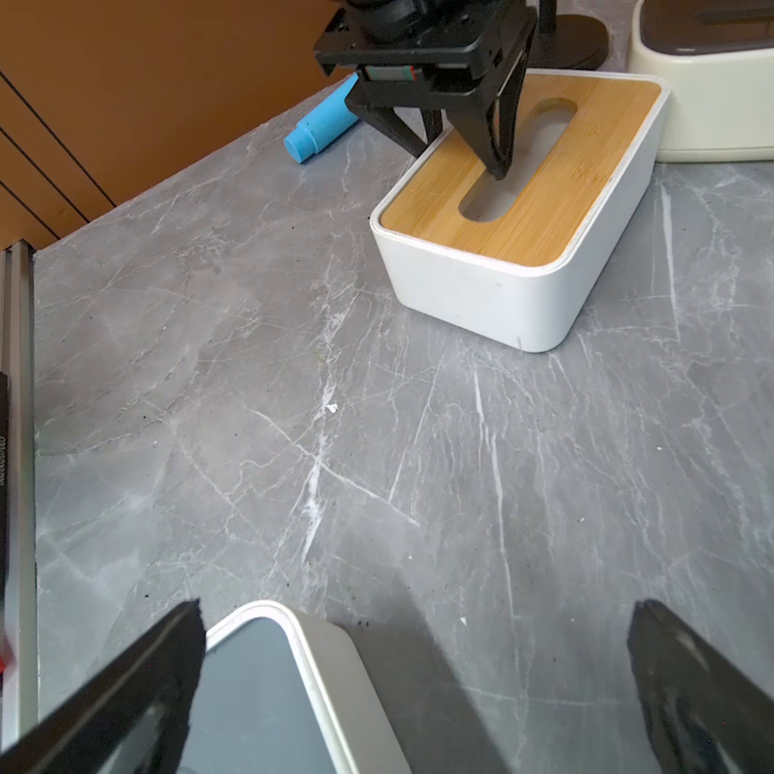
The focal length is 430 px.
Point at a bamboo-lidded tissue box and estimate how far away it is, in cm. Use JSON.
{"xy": [493, 251], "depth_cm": 23.2}
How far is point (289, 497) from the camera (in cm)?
25.0
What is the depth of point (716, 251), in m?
0.274
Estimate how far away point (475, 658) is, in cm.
18.9
